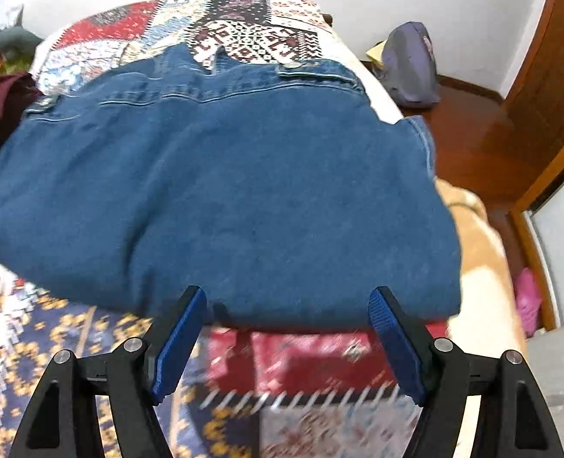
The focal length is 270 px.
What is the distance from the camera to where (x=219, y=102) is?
211 millimetres

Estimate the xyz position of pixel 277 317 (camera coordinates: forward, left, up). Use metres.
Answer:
(0.137, 0.003, -0.047)

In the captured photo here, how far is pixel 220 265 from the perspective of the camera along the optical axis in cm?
13.8

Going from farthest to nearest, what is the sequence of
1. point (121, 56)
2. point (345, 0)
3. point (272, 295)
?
1. point (345, 0)
2. point (121, 56)
3. point (272, 295)

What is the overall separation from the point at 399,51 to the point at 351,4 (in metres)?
0.329

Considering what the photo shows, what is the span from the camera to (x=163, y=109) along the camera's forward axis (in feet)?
0.673

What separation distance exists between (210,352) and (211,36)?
44.0 centimetres

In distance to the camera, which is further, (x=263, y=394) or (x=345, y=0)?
(x=345, y=0)

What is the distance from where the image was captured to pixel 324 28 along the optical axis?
1.390 feet

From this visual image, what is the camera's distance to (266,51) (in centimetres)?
35.4

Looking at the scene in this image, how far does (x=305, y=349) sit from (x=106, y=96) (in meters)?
0.304

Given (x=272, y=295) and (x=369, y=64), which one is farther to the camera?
(x=369, y=64)

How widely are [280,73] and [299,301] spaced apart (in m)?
0.203

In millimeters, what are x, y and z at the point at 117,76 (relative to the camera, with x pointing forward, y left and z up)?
(234, 198, 181)

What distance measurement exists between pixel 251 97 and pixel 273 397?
229 millimetres

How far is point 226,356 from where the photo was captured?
14.6 cm

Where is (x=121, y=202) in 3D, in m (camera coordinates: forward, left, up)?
(0.154, 0.107, 0.017)

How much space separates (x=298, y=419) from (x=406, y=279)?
0.346 feet

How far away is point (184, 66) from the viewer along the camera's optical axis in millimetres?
232

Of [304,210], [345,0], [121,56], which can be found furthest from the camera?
[345,0]

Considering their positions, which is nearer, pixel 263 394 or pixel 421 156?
pixel 263 394

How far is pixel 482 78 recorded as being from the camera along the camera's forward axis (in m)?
1.141

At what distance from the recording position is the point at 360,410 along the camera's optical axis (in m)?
0.130
